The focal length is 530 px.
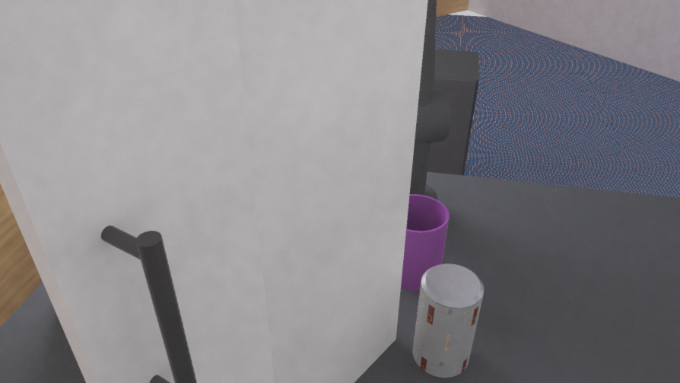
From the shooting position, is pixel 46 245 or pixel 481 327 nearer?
pixel 46 245

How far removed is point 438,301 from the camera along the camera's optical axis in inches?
21.48

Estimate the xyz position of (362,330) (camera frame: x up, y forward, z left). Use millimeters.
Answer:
(-148, 567, -24)

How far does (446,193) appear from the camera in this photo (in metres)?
0.92

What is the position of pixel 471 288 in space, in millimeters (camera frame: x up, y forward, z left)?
(-102, 558, -138)

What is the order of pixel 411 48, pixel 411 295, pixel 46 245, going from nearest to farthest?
pixel 46 245, pixel 411 48, pixel 411 295

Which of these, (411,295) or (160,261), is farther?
(411,295)

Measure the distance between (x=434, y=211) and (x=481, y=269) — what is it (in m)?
0.11

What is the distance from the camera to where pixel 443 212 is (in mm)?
714

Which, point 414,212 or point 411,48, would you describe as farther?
point 414,212

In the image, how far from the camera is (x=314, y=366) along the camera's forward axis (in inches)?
20.17

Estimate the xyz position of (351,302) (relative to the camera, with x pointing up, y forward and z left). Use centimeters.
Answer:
(-11.0, 52.3, -1.2)

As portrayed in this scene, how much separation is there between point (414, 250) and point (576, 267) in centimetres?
25.9

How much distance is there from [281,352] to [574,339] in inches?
15.71

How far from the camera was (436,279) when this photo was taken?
1.864 feet

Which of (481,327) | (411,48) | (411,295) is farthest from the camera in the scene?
(411,295)

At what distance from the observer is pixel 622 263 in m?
0.77

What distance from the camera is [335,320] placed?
0.51 m

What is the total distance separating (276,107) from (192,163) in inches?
3.01

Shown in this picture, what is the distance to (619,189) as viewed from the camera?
2.52 metres

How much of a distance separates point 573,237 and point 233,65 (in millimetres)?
690

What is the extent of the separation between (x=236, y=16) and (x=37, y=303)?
0.59 metres

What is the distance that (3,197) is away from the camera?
0.90 meters
